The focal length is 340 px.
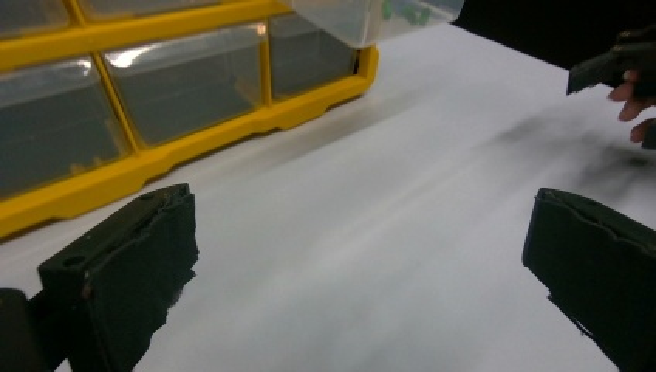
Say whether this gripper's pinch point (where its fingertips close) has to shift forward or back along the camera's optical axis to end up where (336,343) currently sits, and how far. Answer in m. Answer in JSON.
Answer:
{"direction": "forward", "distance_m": 0.083}

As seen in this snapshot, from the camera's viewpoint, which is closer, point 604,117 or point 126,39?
point 126,39

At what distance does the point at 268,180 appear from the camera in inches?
11.25

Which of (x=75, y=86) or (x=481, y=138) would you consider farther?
(x=481, y=138)

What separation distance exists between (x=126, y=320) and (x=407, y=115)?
35.3cm

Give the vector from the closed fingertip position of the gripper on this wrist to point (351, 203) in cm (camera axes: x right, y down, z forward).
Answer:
(1.0, 0.7, 16.2)

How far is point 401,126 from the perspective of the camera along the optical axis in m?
0.358

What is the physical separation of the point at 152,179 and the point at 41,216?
7.6 centimetres

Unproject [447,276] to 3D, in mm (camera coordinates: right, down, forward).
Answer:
(84, 63, 234)

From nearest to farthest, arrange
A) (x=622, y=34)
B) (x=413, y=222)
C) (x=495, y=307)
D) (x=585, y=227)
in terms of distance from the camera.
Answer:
(x=585, y=227), (x=495, y=307), (x=413, y=222), (x=622, y=34)

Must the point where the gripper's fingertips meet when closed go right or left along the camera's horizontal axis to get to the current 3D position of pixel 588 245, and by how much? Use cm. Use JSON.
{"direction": "right", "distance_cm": 4.6}

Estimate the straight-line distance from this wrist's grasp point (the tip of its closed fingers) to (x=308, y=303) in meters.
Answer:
0.121

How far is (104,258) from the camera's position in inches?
2.32

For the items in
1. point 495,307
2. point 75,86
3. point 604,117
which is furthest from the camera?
point 604,117

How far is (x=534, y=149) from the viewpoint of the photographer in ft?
1.140

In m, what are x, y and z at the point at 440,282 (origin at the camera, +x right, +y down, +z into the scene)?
(0.077, 0.066, 0.230)

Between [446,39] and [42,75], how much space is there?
530 mm

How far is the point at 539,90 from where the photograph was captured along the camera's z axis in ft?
1.440

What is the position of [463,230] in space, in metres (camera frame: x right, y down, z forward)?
(0.107, 0.034, 0.264)

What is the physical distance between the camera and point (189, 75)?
0.830 ft

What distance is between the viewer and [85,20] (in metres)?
0.192

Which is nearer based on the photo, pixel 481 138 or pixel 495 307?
pixel 495 307

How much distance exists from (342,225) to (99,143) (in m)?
0.186

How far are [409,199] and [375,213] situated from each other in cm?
3.5

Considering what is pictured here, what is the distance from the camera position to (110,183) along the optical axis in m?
0.246

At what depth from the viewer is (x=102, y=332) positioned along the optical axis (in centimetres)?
5.7
